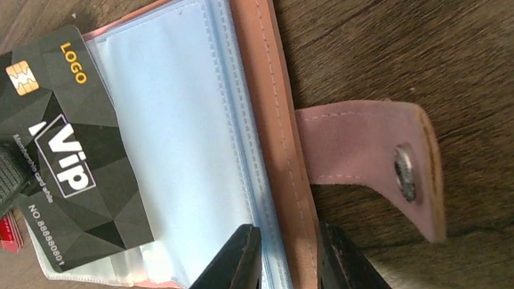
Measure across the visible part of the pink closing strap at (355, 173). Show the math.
Physical span: about 3.4 cm
Opposite edges: (309, 177), (441, 168)
Span in the image = sqrt((441 - 309)^2 + (177 - 168)^2) = 132 px
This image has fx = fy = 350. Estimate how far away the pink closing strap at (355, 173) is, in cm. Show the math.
Depth = focal length * physical span / span in the image = 350 * 3.4 / 132 = 9.0 cm
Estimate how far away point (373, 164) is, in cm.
8.7
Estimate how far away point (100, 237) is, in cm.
13.3
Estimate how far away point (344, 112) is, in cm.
8.9
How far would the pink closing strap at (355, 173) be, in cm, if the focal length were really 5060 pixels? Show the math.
Depth = focal length * physical span / span in the image = 5060 * 3.4 / 132 = 130.3 cm
